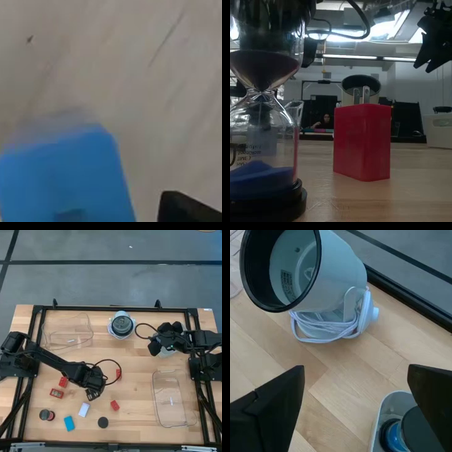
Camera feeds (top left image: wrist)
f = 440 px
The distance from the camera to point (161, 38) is 14.8 cm.
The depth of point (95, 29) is 14.4 cm.
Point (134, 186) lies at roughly 15.1 cm from the camera.
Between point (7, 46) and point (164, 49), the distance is 5.1 cm.
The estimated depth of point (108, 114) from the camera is 14.7 cm.
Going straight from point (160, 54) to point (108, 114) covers 2.5 cm.
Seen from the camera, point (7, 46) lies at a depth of 14.0 cm.
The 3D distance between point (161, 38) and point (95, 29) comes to 2.1 cm.
